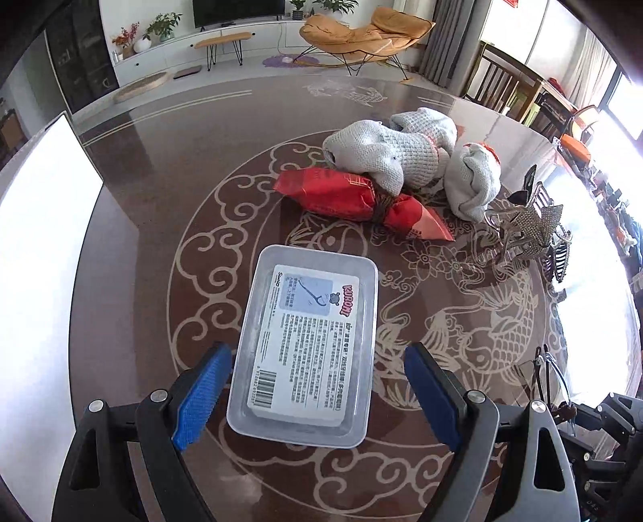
The point at (x=494, y=322) sits 6 inches from the camera.
The point at (x=130, y=289) appears at a camera distance of 5 inches.
The point at (x=247, y=175) is farther from the camera than the point at (x=328, y=289) by 3 inches.
The camera is separated from the point at (x=277, y=404) by 3 inches.
Relative to the camera, the point at (x=396, y=307) sits at a depth of 6 inches.
